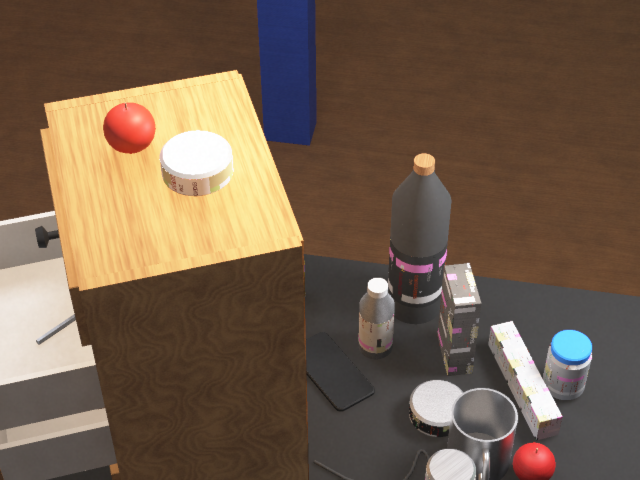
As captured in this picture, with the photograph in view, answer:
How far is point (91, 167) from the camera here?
148.1 cm

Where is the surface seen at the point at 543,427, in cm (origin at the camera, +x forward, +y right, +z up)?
(178.8, 32.4, -27.2)

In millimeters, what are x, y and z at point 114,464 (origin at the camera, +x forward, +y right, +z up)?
(1642, -274, -299)

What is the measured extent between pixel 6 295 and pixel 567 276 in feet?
6.049

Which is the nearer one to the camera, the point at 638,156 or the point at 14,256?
the point at 14,256

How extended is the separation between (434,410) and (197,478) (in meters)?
0.373

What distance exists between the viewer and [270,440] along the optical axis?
1632mm

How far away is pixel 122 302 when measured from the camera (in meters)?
1.371

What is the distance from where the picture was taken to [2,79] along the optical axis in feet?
12.325

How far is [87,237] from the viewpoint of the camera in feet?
4.588

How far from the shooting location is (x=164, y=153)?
1.445 m

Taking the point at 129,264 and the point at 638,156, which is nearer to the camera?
the point at 129,264

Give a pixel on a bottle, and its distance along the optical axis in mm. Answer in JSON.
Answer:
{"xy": [418, 243], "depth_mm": 1835}

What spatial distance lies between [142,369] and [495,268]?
1.856 meters

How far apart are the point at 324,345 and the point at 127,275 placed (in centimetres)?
62.4

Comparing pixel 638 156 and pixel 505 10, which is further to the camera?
pixel 505 10

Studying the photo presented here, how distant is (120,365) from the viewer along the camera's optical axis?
4.740 feet

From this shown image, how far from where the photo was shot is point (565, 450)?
179.6cm
